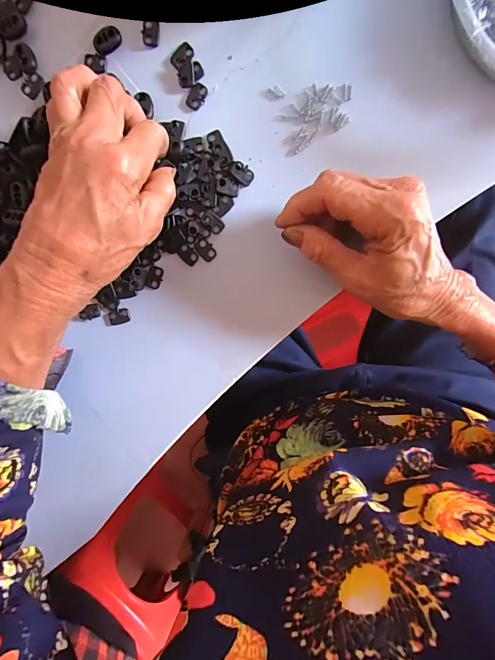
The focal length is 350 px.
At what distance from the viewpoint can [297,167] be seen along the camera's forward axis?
261 mm

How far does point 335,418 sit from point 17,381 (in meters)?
0.26

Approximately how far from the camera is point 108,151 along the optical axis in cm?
18.9

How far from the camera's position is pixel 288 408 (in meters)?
0.40

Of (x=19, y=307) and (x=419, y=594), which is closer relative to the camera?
(x=419, y=594)

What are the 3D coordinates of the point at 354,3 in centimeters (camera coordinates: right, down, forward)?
(7.3, -22.2, 23.5)

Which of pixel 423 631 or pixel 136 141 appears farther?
pixel 136 141

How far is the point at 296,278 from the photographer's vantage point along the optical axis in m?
0.27

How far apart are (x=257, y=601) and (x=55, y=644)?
0.13 metres

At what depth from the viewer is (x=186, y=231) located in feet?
0.88

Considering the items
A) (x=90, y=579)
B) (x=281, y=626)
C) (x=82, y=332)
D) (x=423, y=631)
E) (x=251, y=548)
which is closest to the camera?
(x=423, y=631)

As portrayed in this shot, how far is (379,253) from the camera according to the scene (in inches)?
8.27

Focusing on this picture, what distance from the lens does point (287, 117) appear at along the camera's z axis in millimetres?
257

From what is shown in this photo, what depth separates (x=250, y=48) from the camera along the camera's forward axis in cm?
25.4

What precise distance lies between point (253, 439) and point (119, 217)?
10.66 inches

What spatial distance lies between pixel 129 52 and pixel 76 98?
100mm

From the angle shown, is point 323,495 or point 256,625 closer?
point 256,625

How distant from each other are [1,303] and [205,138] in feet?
0.60

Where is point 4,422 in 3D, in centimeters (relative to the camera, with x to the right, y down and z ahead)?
(-14.4, 5.5, 20.5)

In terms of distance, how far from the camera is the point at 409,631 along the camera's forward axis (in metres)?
0.16

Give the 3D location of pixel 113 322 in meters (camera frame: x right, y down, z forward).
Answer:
(-0.112, -0.007, 0.289)

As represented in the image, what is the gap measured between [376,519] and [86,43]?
39.2cm

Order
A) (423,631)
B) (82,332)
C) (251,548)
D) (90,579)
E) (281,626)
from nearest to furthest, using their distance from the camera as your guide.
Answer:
1. (423,631)
2. (281,626)
3. (251,548)
4. (82,332)
5. (90,579)
